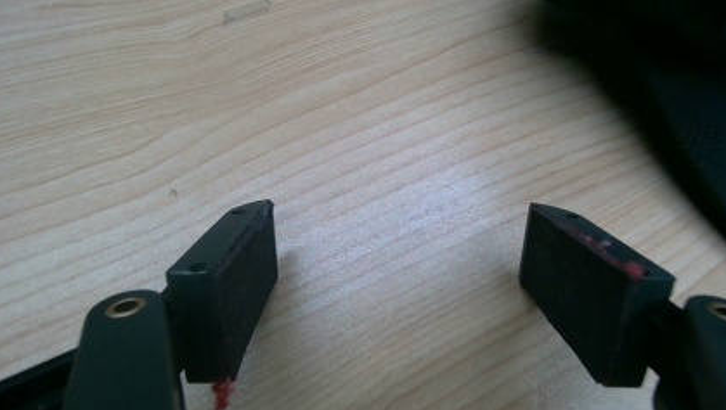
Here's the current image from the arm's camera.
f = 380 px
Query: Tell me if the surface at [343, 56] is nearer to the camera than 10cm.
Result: No.
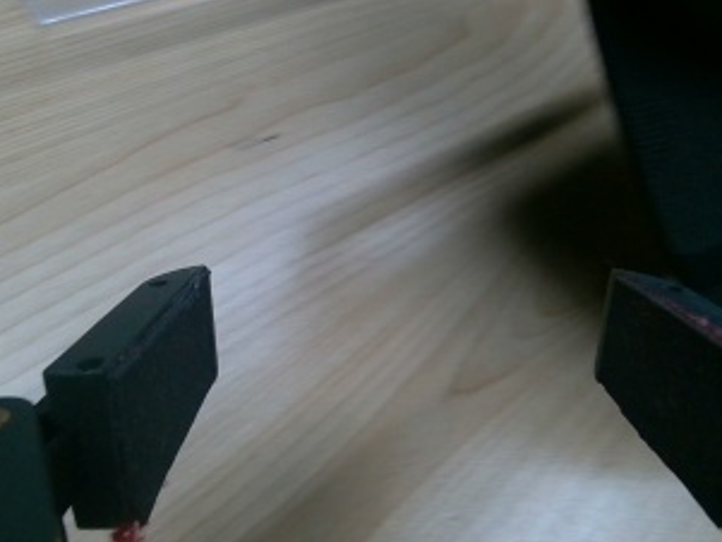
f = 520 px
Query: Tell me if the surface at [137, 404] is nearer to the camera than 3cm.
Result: No.
